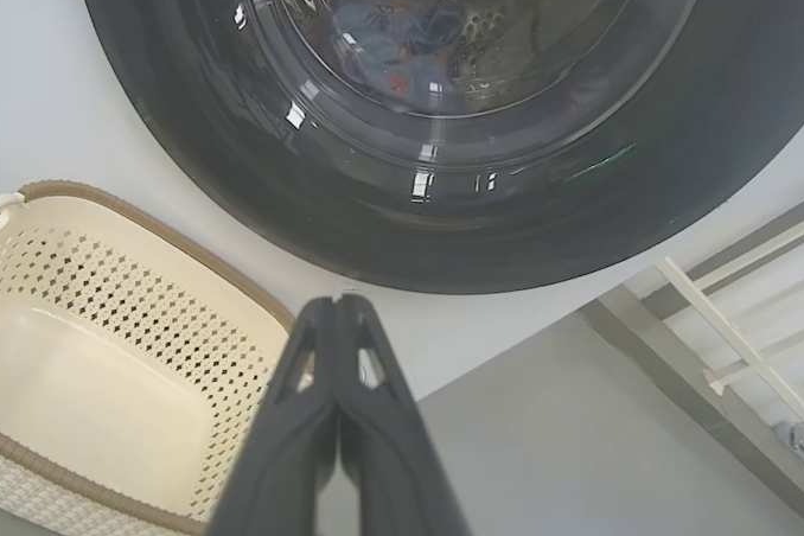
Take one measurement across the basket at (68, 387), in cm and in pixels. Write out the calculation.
Actual size: about 23.7 cm
Edges: (13, 512), (146, 214)
Size in the image = sqrt((146 - 13)^2 + (512 - 214)^2) = 326 px
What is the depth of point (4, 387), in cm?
46.8
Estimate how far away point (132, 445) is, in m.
0.512
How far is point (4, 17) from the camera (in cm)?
41.9
